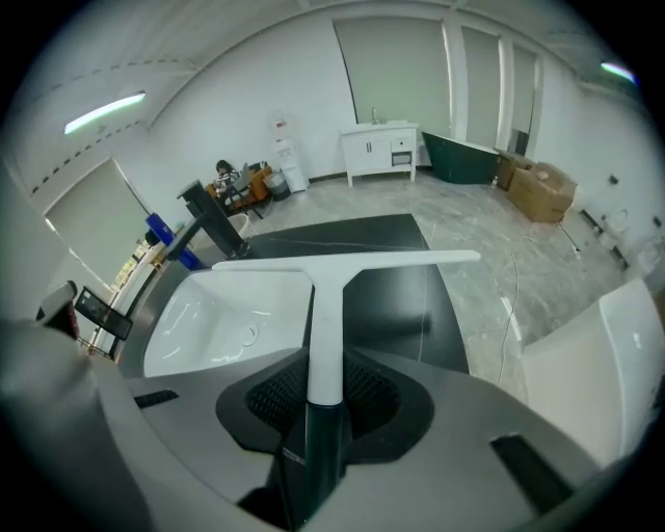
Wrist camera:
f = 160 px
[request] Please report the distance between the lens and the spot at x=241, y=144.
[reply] About 205.9 centimetres
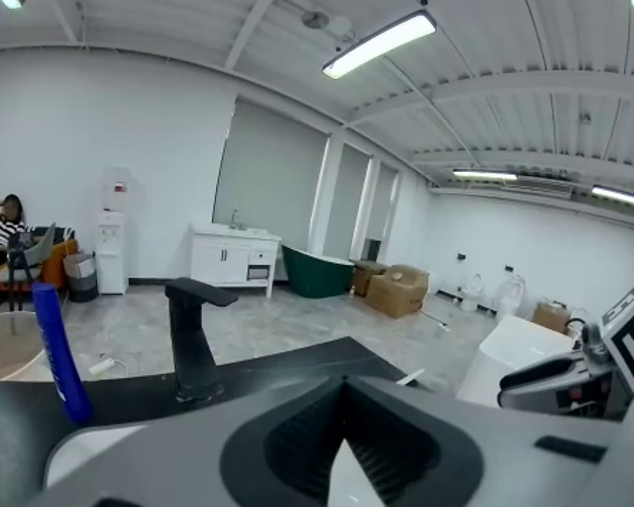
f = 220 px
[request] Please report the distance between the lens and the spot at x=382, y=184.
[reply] About 416.9 centimetres
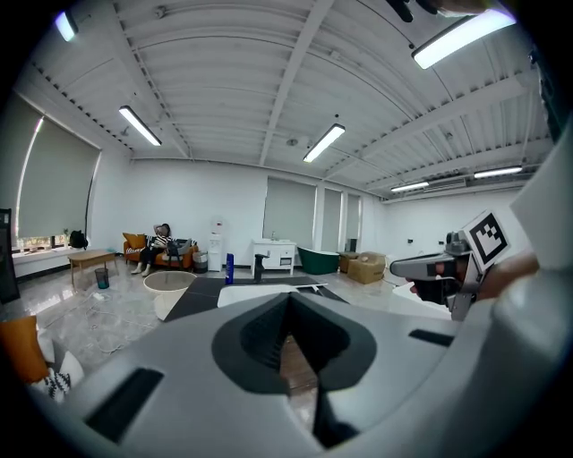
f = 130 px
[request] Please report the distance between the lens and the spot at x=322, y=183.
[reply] About 396.1 centimetres
